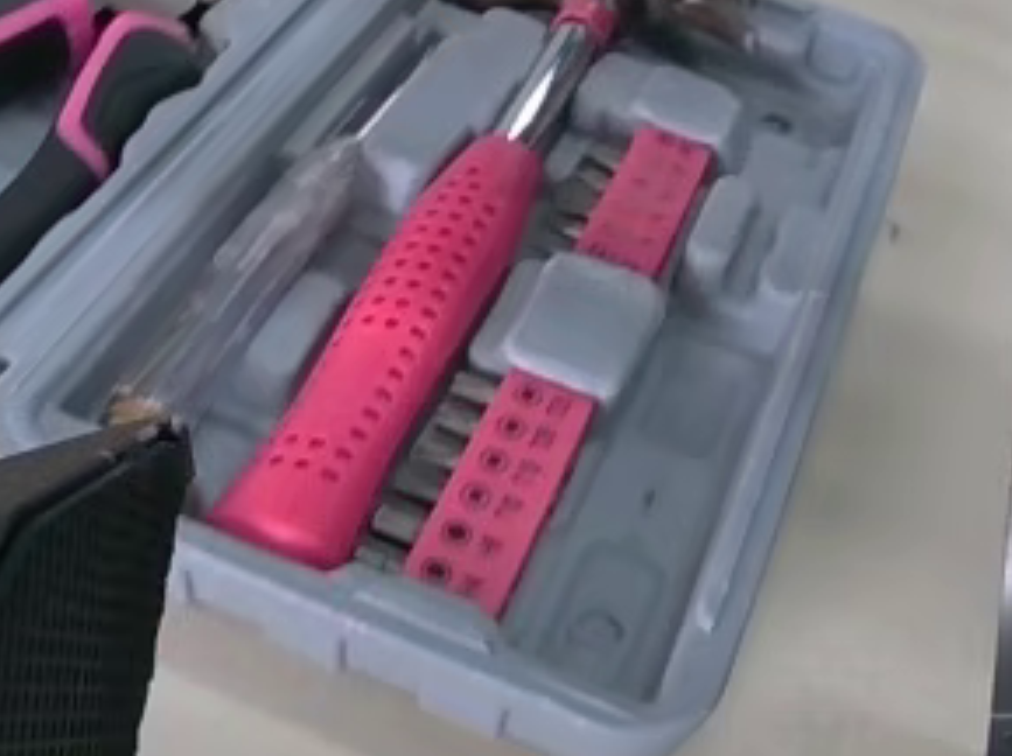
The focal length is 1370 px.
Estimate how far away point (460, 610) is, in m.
0.196
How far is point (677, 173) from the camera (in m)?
0.276
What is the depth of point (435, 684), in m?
0.192
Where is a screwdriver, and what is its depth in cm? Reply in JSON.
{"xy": [306, 502], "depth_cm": 20.5}
